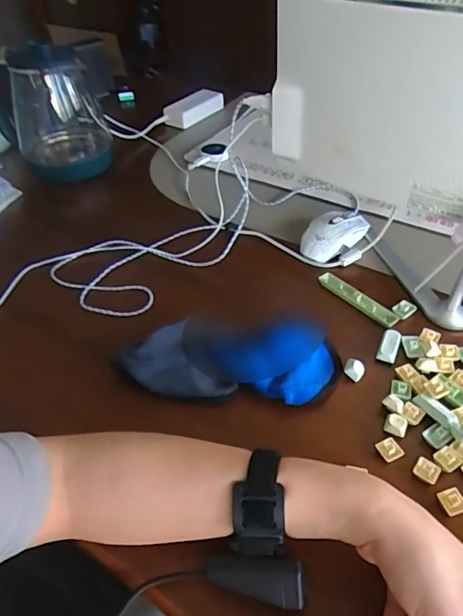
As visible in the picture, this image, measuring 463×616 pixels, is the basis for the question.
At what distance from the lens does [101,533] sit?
33.0cm

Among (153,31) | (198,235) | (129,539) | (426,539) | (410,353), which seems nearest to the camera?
(426,539)

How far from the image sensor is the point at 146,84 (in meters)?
1.034

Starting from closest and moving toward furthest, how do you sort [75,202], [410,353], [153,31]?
[410,353] < [75,202] < [153,31]

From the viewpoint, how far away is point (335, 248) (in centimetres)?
60.0

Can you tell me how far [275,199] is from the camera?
732 millimetres

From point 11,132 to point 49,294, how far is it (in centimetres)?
39.2

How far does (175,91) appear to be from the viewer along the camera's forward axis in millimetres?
1021

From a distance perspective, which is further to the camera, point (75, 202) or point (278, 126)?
point (75, 202)

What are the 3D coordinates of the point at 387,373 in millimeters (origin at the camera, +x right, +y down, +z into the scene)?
(165, 69, 477)

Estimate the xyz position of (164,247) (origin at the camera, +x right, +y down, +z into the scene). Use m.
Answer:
(-0.096, -0.086, 0.639)

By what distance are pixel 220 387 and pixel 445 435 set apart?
21.5 cm

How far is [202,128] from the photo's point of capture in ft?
3.041

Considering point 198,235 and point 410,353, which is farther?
point 198,235

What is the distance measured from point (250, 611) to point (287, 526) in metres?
0.074

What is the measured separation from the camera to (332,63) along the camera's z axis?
47.8 centimetres

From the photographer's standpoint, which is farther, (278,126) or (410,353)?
(278,126)

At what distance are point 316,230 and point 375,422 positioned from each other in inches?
10.94

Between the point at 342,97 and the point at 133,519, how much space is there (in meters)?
0.480

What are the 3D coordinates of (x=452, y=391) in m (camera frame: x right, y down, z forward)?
(0.217, 0.082, 0.442)

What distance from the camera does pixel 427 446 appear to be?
41.3 centimetres

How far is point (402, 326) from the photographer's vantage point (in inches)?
20.45

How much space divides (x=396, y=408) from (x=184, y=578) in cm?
24.0
